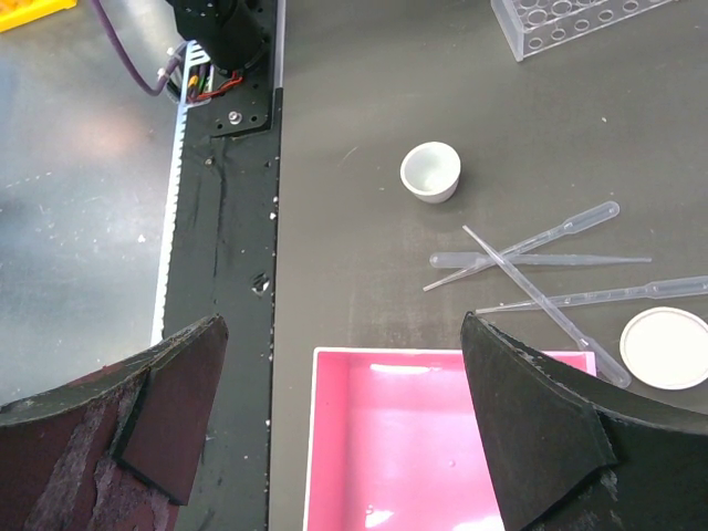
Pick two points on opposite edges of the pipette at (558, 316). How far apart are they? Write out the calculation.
Physical size ≈ 14.5 cm
Opposite edges: (480, 237), (627, 385)
Size in pixels = √((627 - 480)² + (385 - 237)²) = 209 px
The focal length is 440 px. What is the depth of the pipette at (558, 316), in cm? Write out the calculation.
Depth = focal length · physical size / size in pixels = 440 · 14.5 / 209 = 30.5 cm
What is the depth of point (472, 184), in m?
0.361
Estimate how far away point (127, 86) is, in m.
0.523
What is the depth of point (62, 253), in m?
0.480
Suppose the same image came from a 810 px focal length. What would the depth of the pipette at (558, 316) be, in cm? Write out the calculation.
Depth = focal length · physical size / size in pixels = 810 · 14.5 / 209 = 56.2 cm
